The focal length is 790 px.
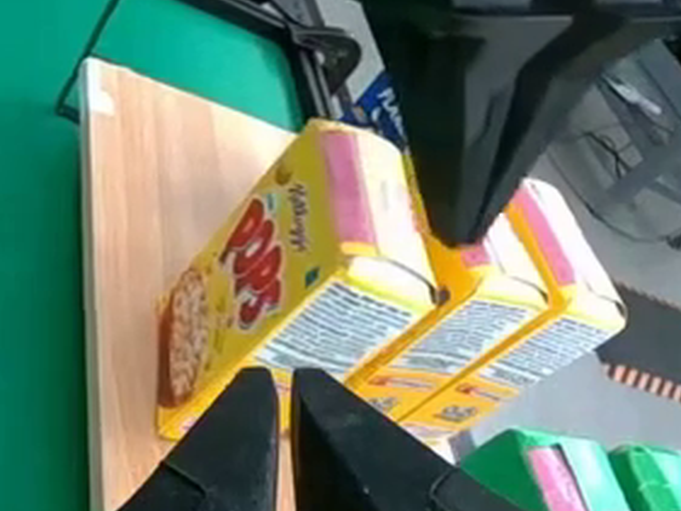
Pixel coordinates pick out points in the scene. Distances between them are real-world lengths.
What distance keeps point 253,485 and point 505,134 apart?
16.7cm

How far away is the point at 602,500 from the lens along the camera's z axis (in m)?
0.242

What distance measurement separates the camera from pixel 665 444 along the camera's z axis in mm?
2415

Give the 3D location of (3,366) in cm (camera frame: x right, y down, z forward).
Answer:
(-15.0, 5.0, 33.1)

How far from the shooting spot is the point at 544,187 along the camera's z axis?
0.364m

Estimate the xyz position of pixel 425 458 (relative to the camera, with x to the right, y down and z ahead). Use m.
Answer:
(0.008, 0.020, 0.078)

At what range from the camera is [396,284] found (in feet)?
0.859

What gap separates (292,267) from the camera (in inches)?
10.65

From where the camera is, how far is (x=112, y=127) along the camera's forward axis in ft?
1.356

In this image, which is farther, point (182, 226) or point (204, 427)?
point (182, 226)

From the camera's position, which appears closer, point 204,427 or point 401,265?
point 204,427

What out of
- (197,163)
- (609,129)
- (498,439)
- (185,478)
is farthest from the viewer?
(609,129)

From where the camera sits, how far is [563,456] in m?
0.246

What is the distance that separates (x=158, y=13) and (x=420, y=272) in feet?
1.422

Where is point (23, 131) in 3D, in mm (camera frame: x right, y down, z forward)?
(-184, -72, 435)

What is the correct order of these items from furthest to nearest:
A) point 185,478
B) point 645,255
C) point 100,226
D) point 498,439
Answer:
1. point 645,255
2. point 100,226
3. point 498,439
4. point 185,478

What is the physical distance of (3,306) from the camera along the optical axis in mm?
351

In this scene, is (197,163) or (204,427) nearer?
(204,427)

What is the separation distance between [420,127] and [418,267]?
0.203ft

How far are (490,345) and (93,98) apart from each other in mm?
249

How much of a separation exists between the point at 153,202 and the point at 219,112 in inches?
4.36

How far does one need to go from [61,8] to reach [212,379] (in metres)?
0.364

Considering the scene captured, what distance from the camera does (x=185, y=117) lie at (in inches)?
18.14
